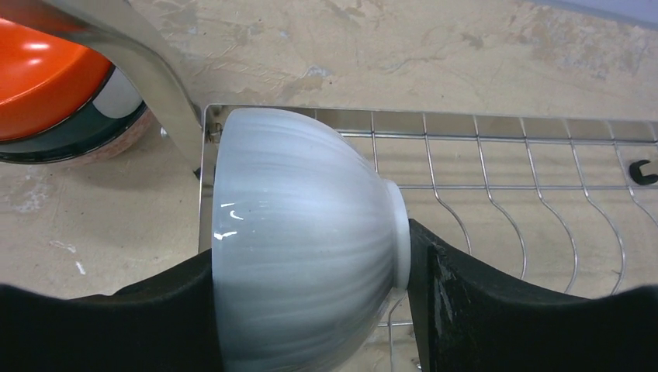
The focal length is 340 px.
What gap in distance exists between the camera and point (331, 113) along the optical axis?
0.695ft

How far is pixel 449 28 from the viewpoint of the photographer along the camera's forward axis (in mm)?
328

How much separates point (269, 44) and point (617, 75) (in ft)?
1.16

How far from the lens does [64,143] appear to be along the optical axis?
0.565ft

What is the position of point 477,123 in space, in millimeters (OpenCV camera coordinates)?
(98, -47, 232)

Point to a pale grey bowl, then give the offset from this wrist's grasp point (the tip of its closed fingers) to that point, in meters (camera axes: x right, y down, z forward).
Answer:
(295,202), offset (-0.010, -0.012, -0.048)

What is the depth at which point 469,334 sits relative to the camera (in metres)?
0.07

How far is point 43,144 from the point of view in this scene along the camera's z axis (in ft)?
0.54

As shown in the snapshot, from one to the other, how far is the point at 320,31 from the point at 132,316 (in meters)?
0.30

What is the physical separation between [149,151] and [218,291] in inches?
7.67

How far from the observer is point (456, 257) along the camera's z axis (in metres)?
0.10

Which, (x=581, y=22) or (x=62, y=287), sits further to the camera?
(x=581, y=22)

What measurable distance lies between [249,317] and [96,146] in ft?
0.50

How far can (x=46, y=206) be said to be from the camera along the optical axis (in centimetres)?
22.3

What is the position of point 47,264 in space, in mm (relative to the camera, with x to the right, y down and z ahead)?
(-185, 47, 213)

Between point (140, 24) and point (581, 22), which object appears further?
point (581, 22)

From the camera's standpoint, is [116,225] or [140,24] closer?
[140,24]

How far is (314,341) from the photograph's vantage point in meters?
0.10
